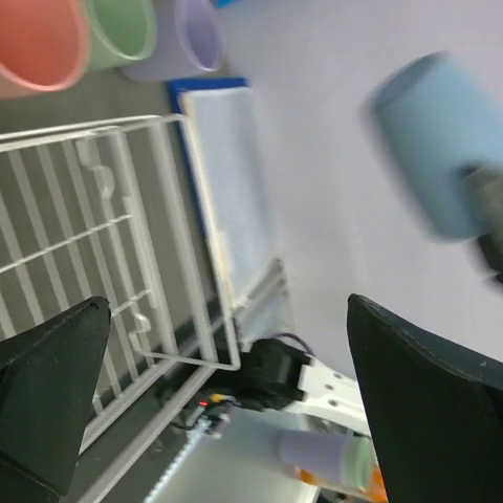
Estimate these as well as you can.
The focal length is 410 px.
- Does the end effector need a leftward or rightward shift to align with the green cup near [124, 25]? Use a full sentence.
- From the hand's current position, the green cup near [124, 25] is to the left.
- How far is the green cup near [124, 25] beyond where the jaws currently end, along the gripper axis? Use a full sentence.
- The fingertips would draw level with the green cup near [124, 25] after a forward move of 12.3 in.
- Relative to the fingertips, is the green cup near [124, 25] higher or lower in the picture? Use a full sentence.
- In the picture, the green cup near [124, 25] appears higher than the fingertips.
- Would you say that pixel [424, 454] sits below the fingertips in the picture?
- Yes.
